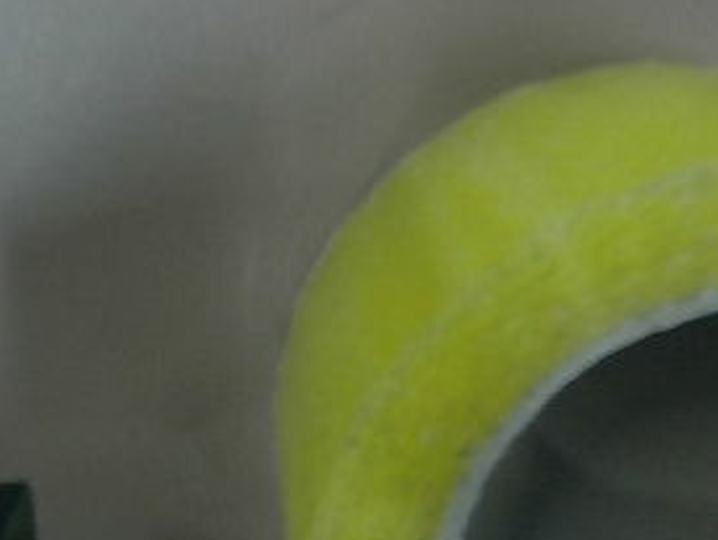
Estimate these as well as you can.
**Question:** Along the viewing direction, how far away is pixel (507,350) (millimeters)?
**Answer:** Looking through the camera, pixel (507,350) is about 132 mm away.

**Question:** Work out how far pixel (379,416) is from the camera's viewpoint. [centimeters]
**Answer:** Pixel (379,416) has a depth from the camera of 13.4 cm.

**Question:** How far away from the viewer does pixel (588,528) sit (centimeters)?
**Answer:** Measured from the camera, pixel (588,528) is 20.3 cm away.

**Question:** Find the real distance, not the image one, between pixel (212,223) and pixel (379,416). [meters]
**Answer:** The real-world distance between pixel (212,223) and pixel (379,416) is approximately 0.054 m.

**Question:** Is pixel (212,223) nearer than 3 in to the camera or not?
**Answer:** No

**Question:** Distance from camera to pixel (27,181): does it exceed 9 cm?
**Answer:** Yes

